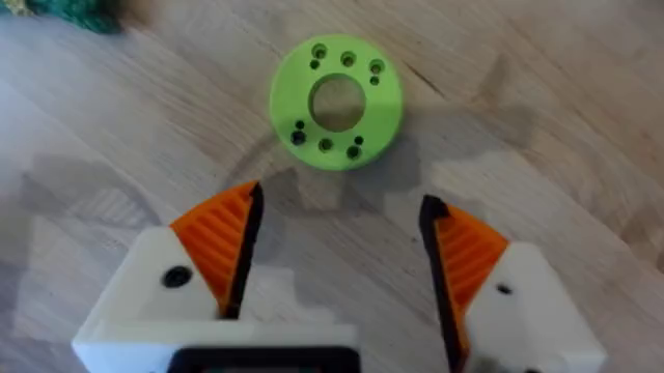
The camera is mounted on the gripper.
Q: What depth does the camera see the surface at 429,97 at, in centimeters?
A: About 26.5 centimeters
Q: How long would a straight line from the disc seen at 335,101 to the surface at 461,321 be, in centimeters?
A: About 16.5 centimeters
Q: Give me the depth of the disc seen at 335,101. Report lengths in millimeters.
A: About 260 millimeters
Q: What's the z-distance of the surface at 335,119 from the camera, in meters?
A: About 0.262 meters
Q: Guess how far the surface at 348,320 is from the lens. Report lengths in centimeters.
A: About 28.2 centimeters
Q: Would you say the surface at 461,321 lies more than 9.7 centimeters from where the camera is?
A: Yes
